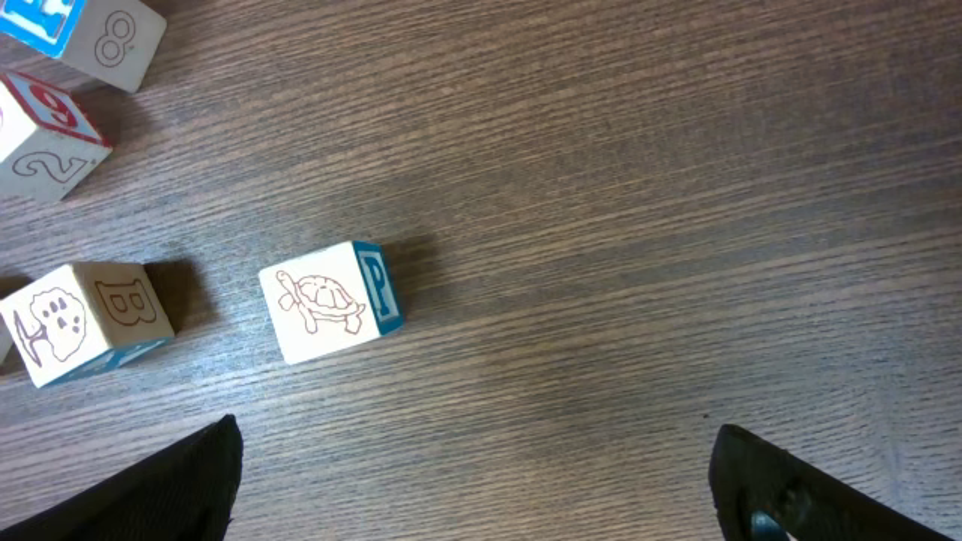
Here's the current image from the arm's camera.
A mislabeled point sits on the turtle cube located at 328,287 although it was supposed to mark the cream cube located at 84,317. Is the mistake an offset to the right or left? right
Would a small leftward step of the gripper, as seen by the wrist camera, shrink its side-to-side gap to the turtle cube located at 328,287? yes
If this photo were flipped top-to-bottom, on which side would the red-numbered cube located at 54,148 appear, left or right? left
Suppose a hand presses on the camera-view right side of the cream cube located at 84,317 and shoves it sideways; will the cream cube located at 84,317 go toward the gripper or away from the gripper? away from the gripper
